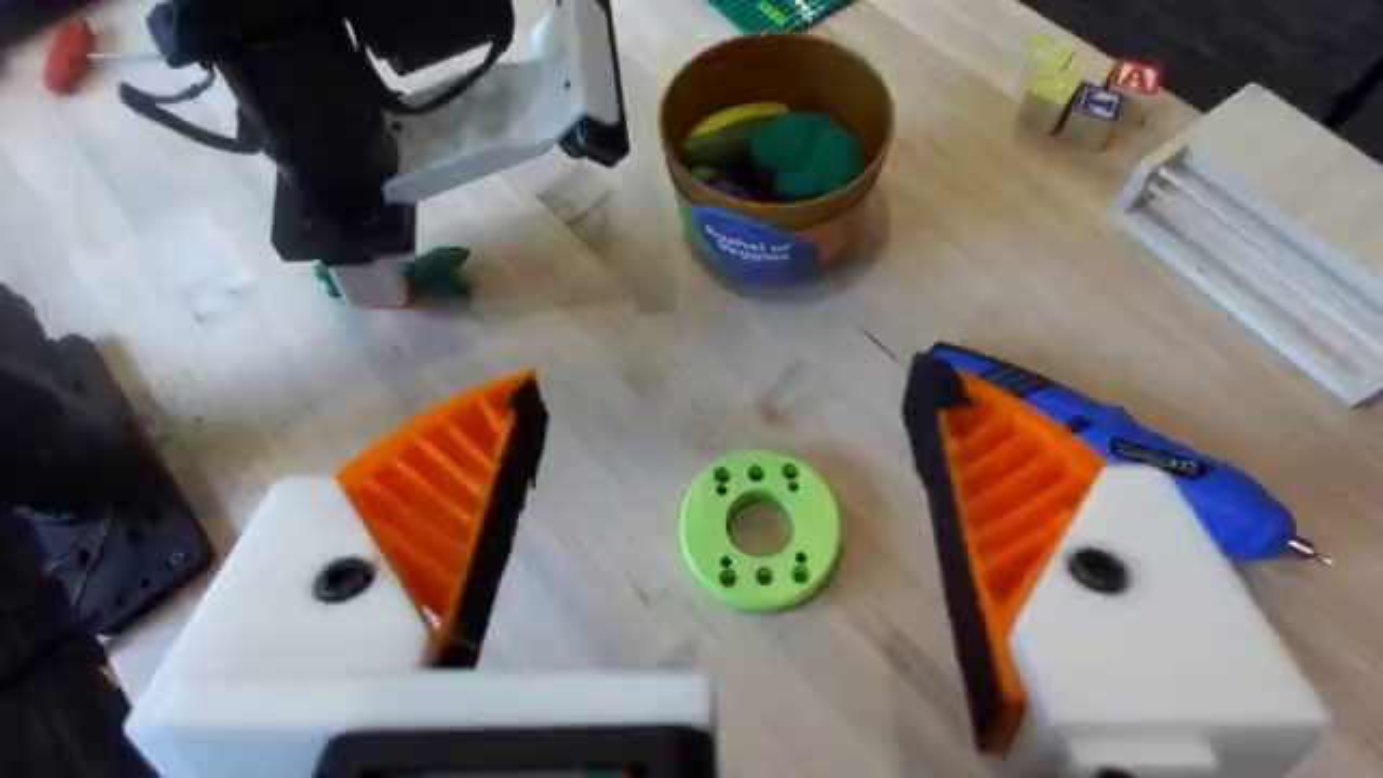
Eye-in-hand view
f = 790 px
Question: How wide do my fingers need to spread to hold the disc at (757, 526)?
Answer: 8.6 centimetres

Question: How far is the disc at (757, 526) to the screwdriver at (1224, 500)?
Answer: My estimate is 24.2 centimetres.

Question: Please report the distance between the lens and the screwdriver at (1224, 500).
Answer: It's about 40.6 centimetres away.

